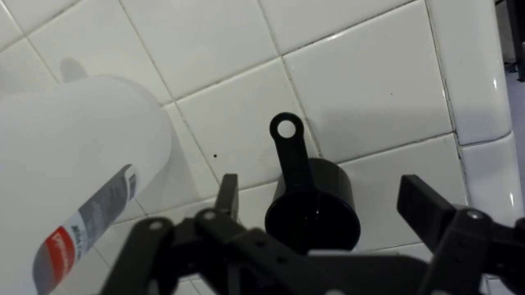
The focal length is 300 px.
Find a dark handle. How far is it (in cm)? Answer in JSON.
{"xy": [290, 146], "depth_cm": 21.4}
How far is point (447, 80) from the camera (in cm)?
23.3
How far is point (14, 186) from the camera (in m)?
0.158
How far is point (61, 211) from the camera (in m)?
0.176
